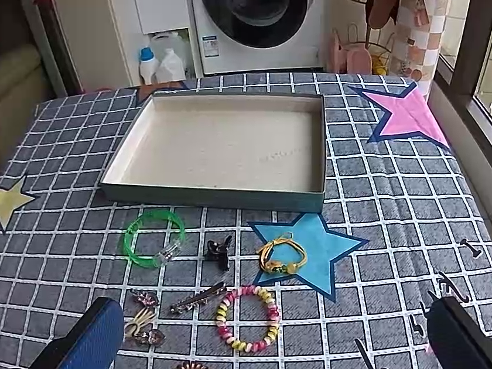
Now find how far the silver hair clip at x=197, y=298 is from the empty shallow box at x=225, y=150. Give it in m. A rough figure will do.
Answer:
0.23m.
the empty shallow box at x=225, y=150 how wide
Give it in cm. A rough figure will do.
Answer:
30cm.
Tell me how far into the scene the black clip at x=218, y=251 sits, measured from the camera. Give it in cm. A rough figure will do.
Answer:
40cm.
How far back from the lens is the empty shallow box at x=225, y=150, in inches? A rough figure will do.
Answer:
20in.
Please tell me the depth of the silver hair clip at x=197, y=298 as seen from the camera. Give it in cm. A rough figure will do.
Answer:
36cm.
